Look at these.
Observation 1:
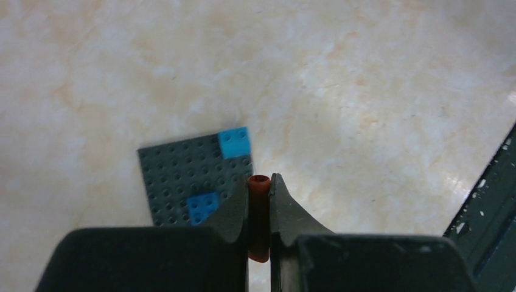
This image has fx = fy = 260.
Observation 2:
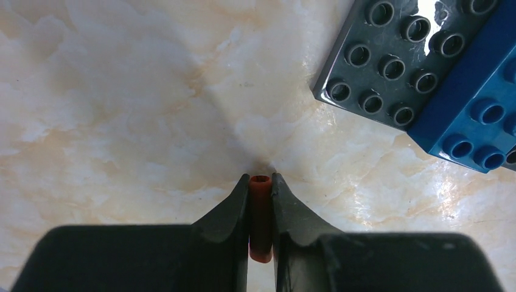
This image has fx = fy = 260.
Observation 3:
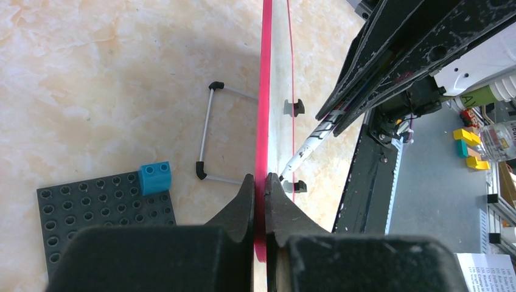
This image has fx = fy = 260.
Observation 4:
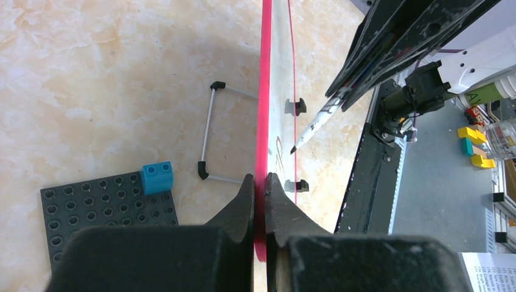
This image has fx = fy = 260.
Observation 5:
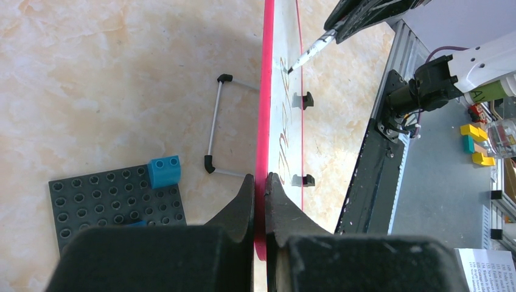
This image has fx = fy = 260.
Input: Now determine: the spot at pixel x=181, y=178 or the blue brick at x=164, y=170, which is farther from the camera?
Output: The spot at pixel x=181, y=178
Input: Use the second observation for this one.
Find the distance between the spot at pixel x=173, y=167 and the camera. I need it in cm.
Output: About 14.7 cm
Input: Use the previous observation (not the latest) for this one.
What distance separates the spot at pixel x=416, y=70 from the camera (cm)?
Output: About 52.6 cm
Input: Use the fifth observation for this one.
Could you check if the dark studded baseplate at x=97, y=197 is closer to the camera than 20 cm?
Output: No
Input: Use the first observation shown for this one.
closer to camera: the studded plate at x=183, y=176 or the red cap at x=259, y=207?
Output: The red cap
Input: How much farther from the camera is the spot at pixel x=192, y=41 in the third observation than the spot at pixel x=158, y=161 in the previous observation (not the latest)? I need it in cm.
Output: 7.7 cm
